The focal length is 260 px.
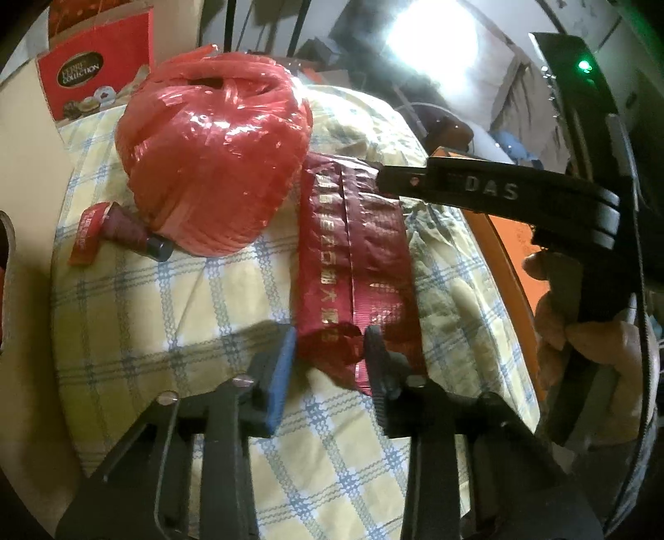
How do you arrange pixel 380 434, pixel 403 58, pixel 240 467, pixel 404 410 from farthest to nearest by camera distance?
pixel 403 58 > pixel 380 434 > pixel 404 410 > pixel 240 467

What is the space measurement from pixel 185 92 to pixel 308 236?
3.92 inches

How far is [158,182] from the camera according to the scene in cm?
7.1

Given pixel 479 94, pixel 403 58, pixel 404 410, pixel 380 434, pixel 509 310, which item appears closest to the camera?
pixel 404 410

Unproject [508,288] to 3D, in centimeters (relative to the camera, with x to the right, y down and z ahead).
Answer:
(16.3, 1.9, 19.3)

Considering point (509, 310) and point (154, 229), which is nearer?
point (154, 229)

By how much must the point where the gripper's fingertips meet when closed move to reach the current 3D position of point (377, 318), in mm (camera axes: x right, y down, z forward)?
(26, -7, 5)

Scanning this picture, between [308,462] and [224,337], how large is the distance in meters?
0.076

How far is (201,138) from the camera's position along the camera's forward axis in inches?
2.61

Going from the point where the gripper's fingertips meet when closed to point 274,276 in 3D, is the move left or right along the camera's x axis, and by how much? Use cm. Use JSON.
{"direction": "left", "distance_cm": 3.0}

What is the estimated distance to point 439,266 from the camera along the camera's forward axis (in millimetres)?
178

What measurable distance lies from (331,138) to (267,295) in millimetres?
146

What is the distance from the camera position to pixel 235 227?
0.102 meters

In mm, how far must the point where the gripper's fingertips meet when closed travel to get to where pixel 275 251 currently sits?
55

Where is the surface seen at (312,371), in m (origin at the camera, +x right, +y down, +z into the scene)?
(-0.009, 0.052, 0.122)

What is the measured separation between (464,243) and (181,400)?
0.720 ft

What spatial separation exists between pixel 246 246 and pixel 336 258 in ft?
0.160

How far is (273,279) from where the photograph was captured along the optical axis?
0.135 metres

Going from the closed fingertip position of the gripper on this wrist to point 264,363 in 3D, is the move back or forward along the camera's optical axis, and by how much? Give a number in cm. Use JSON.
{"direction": "back", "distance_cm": 4.0}

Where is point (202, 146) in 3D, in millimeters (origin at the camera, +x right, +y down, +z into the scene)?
(-41, -39, 68)

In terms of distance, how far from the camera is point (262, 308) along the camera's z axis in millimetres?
127

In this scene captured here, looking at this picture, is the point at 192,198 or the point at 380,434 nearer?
the point at 192,198

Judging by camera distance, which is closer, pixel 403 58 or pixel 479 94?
pixel 403 58

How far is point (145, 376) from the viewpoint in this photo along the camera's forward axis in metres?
0.093

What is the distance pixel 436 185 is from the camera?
0.292 feet

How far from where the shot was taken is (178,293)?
0.115m

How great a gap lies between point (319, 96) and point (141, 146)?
21.9 centimetres
